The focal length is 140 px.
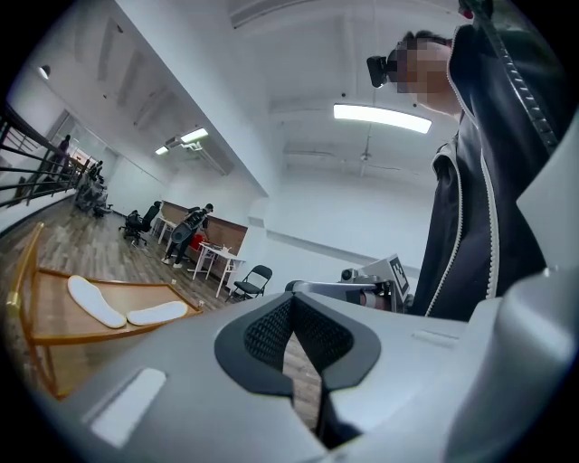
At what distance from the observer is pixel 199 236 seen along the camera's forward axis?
124.69 inches

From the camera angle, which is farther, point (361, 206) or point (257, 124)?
point (361, 206)

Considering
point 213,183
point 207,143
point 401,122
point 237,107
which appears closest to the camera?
point 401,122

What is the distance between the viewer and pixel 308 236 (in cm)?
249.7

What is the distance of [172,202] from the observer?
4.14 metres

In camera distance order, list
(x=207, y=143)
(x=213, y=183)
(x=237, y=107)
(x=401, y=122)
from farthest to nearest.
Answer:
(x=213, y=183)
(x=207, y=143)
(x=237, y=107)
(x=401, y=122)

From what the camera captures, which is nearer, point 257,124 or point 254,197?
point 257,124

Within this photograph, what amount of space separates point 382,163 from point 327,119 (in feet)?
4.41

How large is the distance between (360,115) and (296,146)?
5.270 ft

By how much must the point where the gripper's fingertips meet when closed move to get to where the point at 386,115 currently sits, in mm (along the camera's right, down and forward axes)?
(1116, -1375, 1010)

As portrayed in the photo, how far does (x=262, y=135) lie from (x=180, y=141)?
101.10 inches

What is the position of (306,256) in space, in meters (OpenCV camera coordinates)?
(0.284, 0.532, 2.474)

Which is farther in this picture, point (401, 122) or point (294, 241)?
point (294, 241)

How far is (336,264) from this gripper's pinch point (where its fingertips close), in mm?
2402

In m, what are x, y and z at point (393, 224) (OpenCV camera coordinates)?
(1.870, -0.054, 2.153)

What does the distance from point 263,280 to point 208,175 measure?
3.89 meters

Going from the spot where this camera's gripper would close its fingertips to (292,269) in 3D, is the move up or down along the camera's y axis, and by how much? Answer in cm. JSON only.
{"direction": "down", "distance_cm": 73.0}

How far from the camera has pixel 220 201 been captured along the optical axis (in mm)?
3510

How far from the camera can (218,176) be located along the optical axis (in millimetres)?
3854

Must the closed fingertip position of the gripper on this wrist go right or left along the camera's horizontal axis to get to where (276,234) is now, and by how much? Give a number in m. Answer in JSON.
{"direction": "left", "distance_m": 0.302}

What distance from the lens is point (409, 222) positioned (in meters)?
2.08

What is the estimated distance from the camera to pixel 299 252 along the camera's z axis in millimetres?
2525

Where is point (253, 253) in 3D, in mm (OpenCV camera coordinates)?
(-746, 524, 2661)

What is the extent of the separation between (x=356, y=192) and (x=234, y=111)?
248.0cm

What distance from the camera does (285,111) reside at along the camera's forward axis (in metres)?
1.87

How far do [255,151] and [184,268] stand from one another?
2.91 meters

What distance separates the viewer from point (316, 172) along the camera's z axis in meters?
2.87
